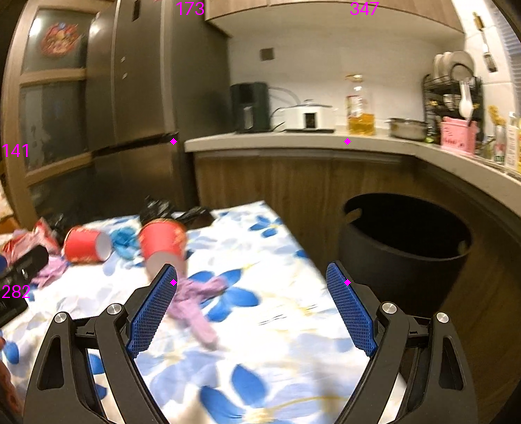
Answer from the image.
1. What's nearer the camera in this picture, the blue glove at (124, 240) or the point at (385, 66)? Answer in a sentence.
The blue glove at (124, 240) is closest.
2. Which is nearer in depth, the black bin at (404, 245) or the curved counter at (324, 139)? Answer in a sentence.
The black bin is closer to the camera.
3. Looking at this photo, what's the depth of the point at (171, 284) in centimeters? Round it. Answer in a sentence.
It's 11 centimetres away.
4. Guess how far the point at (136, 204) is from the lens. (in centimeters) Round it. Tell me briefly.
99 centimetres, roughly.
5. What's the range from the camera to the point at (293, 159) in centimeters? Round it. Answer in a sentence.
Its depth is about 82 centimetres.
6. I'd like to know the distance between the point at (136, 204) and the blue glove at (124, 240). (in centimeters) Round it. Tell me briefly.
About 77 centimetres, straight-line.
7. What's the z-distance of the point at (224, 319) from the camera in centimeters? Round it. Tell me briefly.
21 centimetres, roughly.
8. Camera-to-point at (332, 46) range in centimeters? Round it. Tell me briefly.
99 centimetres.
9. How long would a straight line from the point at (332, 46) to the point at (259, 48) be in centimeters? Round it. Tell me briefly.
approx 48 centimetres
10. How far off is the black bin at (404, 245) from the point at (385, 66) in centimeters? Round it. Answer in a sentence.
It's about 126 centimetres.
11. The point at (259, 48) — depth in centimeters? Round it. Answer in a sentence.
The camera is 112 centimetres from the point at (259, 48).
